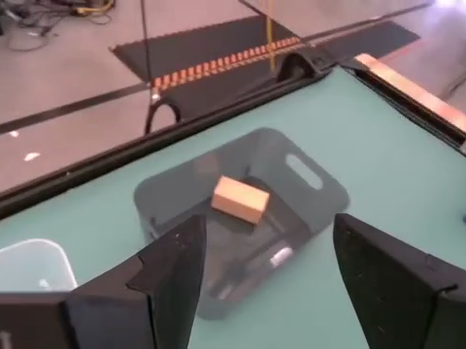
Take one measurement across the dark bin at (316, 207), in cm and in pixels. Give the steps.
Physical size ≈ 15.8 cm
Edges: (203, 153), (282, 266)
Size in the image = √((282 − 203)² + (266 − 153)²) = 138 px
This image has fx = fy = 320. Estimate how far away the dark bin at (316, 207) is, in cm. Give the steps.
Depth = focal length × physical size / size in the image = 320 × 15.8 / 138 = 36.6 cm
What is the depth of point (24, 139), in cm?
148.0
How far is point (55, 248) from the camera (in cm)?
24.4
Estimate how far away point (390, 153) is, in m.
0.534
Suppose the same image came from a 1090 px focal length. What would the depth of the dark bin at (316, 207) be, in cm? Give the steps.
Depth = focal length × physical size / size in the image = 1090 × 15.8 / 138 = 124.8 cm
